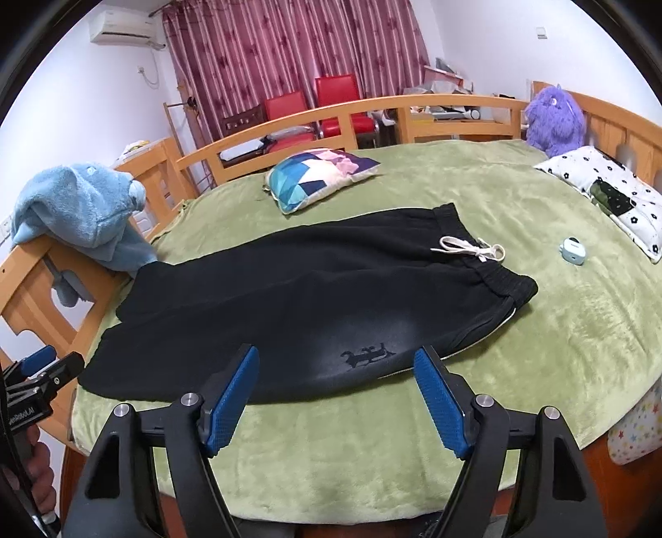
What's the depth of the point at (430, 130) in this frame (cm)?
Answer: Close to 98.4 cm.
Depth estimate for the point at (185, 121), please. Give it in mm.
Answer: 1898 mm, roughly.
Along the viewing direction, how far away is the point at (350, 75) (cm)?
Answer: I'd estimate 167.7 cm.
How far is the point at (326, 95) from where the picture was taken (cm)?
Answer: I'd estimate 173.2 cm.
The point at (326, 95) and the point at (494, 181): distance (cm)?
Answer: roughly 174.8 cm
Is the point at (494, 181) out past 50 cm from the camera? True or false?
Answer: True
